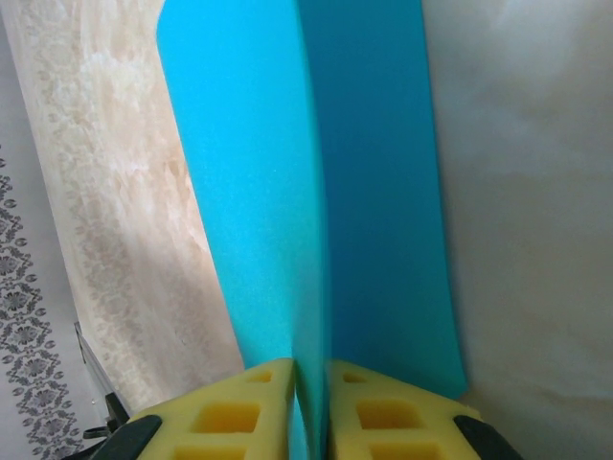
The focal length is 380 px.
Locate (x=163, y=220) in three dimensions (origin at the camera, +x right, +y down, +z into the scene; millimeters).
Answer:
(-74, -7, 193)

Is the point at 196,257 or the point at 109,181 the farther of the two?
the point at 109,181

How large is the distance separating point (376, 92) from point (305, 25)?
0.069ft

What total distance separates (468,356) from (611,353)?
2.5 cm

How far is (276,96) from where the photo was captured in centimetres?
9.3

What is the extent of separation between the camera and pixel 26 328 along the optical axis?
22.77 inches

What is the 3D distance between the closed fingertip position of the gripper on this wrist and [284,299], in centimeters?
2.5

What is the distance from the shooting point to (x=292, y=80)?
85 mm

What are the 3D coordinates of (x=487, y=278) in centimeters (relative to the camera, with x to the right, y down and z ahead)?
(3.4, 0.8, 7.0)

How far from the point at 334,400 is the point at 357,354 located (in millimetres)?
25

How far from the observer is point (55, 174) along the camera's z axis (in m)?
0.429

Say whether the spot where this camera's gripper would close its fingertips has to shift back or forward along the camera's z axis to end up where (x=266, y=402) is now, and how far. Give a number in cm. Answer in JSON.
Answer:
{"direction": "back", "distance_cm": 2.6}

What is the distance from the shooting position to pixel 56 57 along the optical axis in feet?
0.961

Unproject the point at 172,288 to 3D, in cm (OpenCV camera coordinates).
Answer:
(-7.4, 3.0, 20.8)

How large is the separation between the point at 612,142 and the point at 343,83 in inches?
1.89

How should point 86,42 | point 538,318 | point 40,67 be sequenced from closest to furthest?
1. point 538,318
2. point 86,42
3. point 40,67

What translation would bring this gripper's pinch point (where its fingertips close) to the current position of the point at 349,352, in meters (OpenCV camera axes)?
(0.010, -0.006, 0.000)

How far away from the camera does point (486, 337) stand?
0.073m

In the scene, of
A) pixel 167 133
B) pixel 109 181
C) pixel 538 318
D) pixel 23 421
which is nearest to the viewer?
pixel 538 318

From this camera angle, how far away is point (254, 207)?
4.62 inches

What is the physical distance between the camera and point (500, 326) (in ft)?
0.231

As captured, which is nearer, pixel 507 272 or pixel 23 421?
pixel 507 272

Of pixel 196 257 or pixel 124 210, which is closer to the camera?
pixel 196 257

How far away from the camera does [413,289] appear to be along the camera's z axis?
83 millimetres

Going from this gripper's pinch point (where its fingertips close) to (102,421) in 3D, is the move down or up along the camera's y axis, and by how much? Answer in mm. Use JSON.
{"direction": "down", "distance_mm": 294}

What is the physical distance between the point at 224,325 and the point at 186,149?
0.077 m
